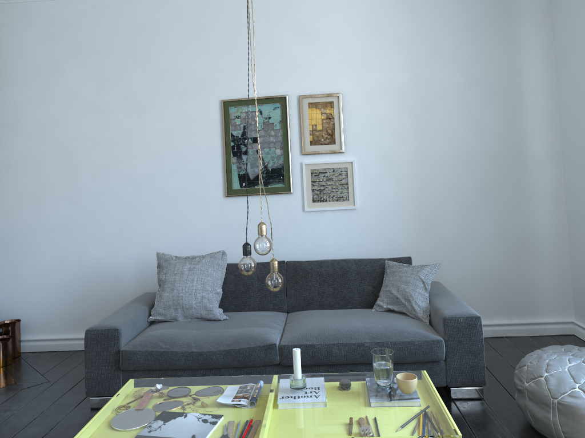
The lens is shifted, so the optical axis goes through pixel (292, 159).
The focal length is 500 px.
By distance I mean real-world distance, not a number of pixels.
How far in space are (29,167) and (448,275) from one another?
142 inches

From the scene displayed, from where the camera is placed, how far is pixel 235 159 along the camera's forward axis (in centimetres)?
420

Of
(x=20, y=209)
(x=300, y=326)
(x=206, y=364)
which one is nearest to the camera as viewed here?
(x=206, y=364)

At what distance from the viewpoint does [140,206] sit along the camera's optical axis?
422 centimetres

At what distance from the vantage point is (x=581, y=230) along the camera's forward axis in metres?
3.82

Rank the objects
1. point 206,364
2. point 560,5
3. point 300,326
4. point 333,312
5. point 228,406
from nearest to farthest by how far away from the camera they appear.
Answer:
point 206,364
point 300,326
point 333,312
point 560,5
point 228,406

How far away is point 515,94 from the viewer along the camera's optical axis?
4.10 meters

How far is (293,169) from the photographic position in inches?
164

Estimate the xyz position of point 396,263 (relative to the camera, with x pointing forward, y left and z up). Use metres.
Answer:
(3.67, -0.76, -0.76)

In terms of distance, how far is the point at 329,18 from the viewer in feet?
13.8

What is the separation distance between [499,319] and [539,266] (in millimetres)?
529

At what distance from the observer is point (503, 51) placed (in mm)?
4122

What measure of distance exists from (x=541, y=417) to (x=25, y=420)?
279cm

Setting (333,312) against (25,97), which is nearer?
(333,312)

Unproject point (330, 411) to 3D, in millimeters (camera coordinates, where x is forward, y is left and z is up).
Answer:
(10810, -816, -5432)

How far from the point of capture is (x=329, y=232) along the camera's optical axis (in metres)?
4.13

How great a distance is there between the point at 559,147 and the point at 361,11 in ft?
6.39

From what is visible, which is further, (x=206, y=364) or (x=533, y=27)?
(x=533, y=27)

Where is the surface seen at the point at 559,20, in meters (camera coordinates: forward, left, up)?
(3.99, -2.12, 1.10)

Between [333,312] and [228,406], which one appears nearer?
[333,312]

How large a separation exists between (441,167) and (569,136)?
0.99m

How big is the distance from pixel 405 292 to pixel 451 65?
1.92m

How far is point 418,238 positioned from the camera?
409 centimetres
